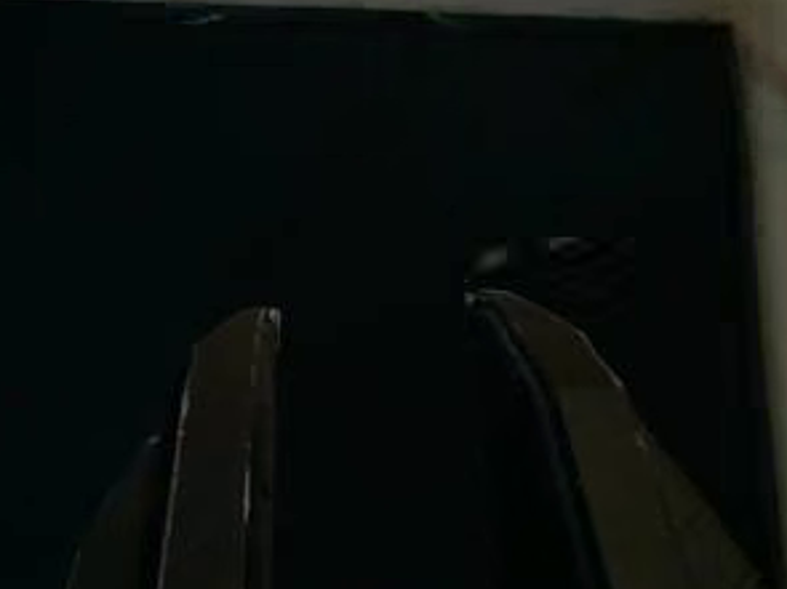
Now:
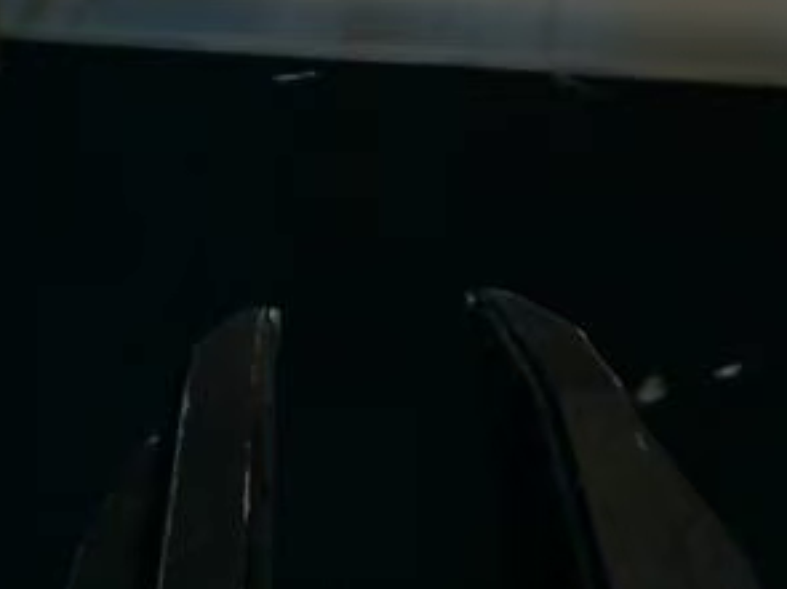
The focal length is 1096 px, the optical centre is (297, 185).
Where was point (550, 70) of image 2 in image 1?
[428, 10]
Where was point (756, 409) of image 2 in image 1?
[576, 270]
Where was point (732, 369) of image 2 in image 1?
[559, 240]
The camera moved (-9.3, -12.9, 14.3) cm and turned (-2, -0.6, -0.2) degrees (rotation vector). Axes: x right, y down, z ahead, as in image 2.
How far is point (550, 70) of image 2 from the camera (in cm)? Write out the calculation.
In image 1: (428, 10)
Lens distortion: small
Corrected for the turn = (428, 10) rotated by (2, 0.6, 0.2) degrees = (441, -29)
Disparity in x = 441 − 550 = -109 px
Pixels from centre = 441 − 297 = 144 px
Depth = (focal length × move right − pixels from centre × move ahead) / disparity = (1096 × (-9.3) − 144 × 14.3) / (-109) = (-10192.8 − 2059.2) / (-109) = -12252 / (-109) = 112.4 cm
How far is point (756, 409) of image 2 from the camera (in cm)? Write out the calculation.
In image 1: (576, 270)
Lens distortion: small
Corrected for the turn = (576, 270) rotated by (2, 0.6, 0.2) degrees = (587, 233)
Disparity in y = 233 − 409 = -176 px
Pixels from centre = 233 − 185 = 48 px
Depth = (focal length × move down − pixels from centre × move ahead) / disparity = (1096 × (-12.9) − 48 × 14.3) / (-176) = (-14138.4 − 686.4) / (-176) = -14824.8 / (-176) = 84.2 cm
